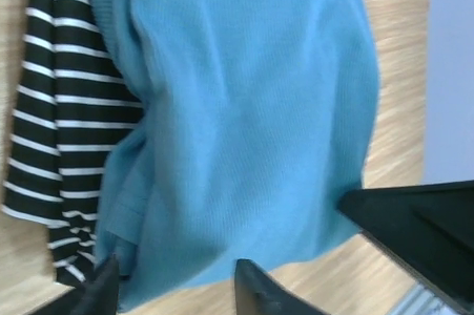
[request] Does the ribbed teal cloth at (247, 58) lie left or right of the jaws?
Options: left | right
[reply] right
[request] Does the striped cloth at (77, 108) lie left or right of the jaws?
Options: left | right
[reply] left
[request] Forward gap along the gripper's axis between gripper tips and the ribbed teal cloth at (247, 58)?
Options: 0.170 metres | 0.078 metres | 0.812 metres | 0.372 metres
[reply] 0.078 metres
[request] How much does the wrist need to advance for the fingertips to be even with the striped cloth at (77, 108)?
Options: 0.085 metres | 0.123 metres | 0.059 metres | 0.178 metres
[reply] 0.059 metres
